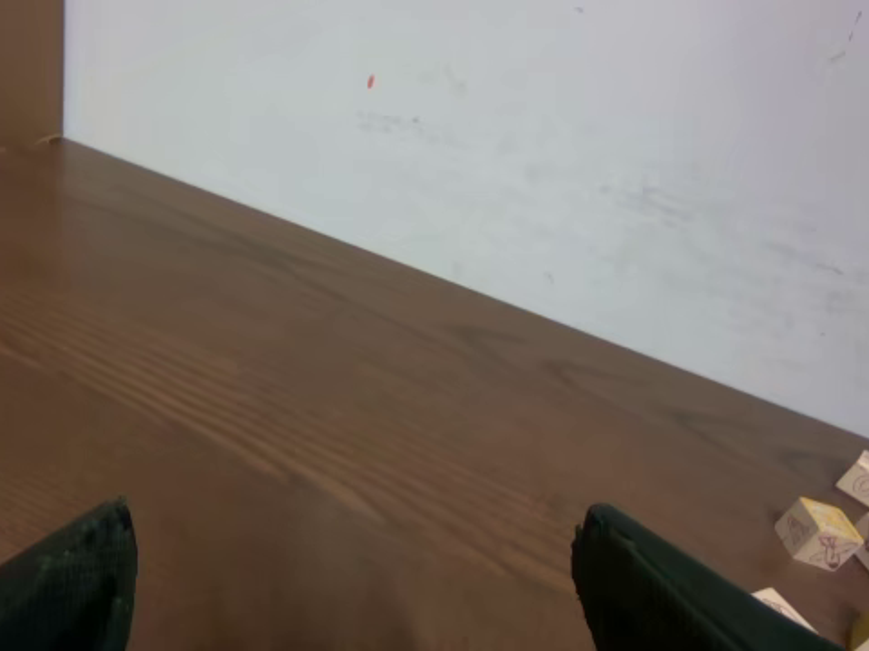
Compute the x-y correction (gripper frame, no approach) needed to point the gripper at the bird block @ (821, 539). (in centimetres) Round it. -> Right by 30 cm, down by 22 cm
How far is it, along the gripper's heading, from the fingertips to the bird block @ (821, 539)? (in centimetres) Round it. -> Approximately 21 cm
